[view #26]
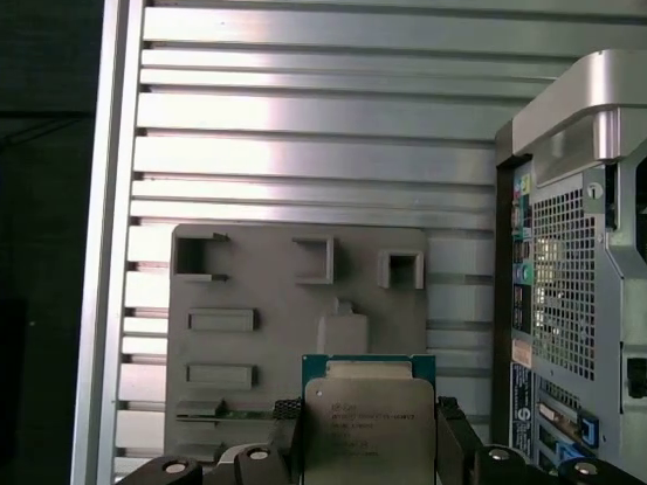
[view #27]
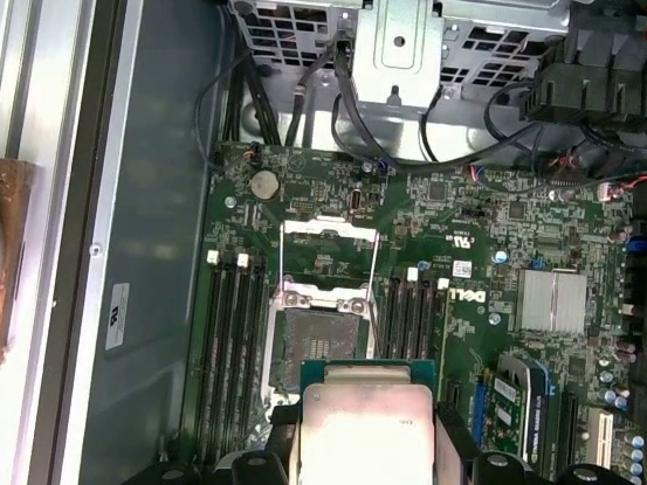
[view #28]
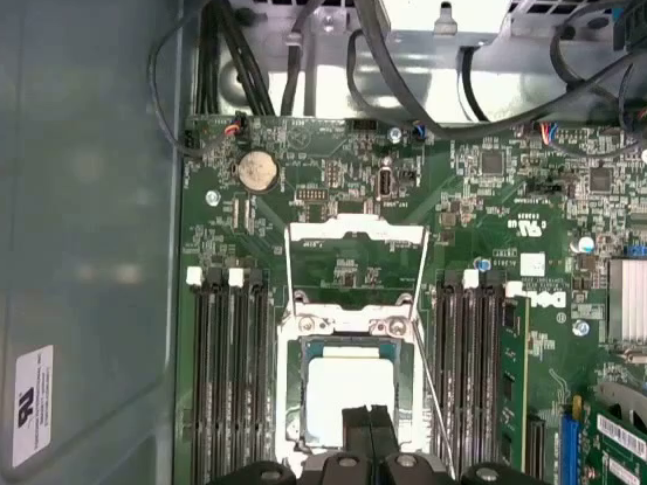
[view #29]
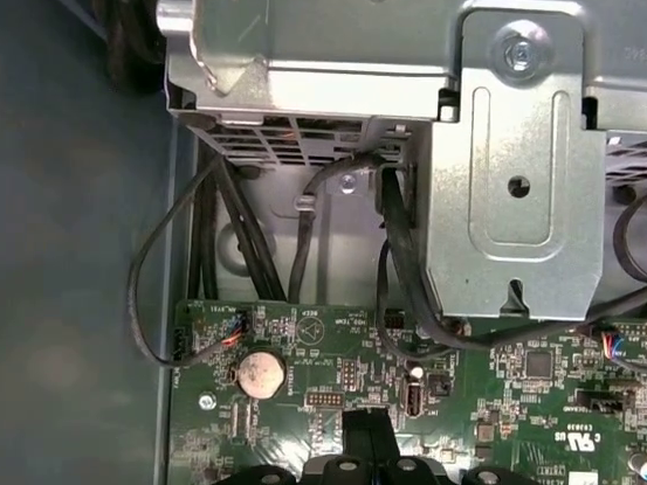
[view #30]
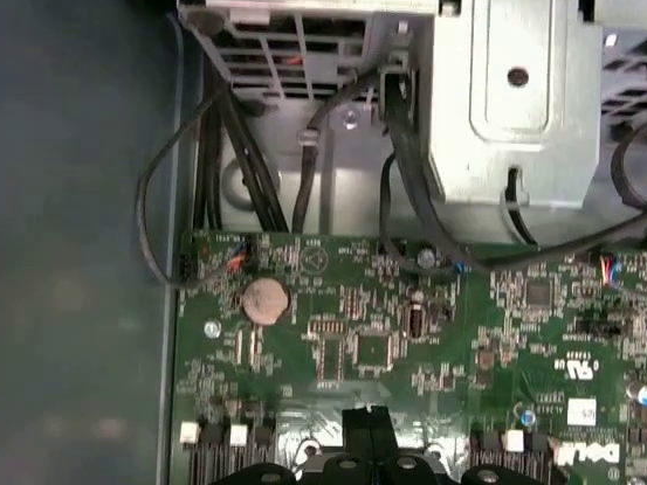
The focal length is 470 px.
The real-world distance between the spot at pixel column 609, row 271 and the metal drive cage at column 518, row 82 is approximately 11 centimetres.
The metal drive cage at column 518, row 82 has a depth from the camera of 13 centimetres.
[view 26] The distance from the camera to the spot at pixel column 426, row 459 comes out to 15 centimetres.
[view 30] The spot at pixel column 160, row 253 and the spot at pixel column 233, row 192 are 5 centimetres apart.
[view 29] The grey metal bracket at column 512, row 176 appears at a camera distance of 12 centimetres.
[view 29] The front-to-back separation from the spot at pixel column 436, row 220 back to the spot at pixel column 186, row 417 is 8 centimetres.
